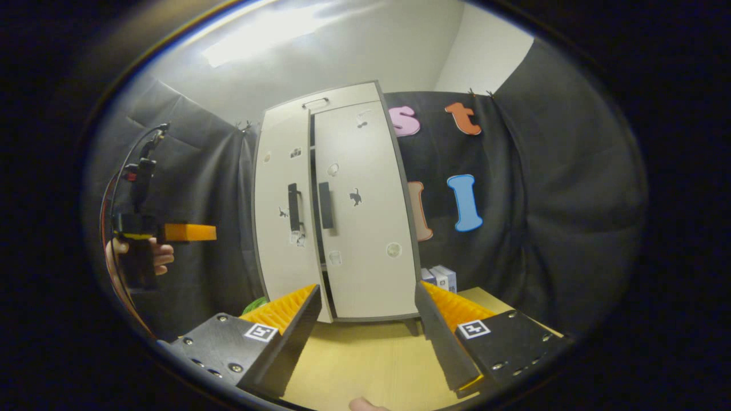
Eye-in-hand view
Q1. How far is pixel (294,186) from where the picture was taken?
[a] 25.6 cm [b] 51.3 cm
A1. [b] 51.3 cm

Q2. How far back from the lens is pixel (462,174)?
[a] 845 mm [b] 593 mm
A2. [a] 845 mm

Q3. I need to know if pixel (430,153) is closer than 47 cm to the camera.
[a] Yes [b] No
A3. [b] No

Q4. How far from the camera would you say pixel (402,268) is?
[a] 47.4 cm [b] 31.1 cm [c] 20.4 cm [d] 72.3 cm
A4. [a] 47.4 cm

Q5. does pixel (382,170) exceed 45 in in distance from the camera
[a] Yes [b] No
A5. [b] No

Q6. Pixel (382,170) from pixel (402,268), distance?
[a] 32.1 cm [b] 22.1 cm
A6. [a] 32.1 cm

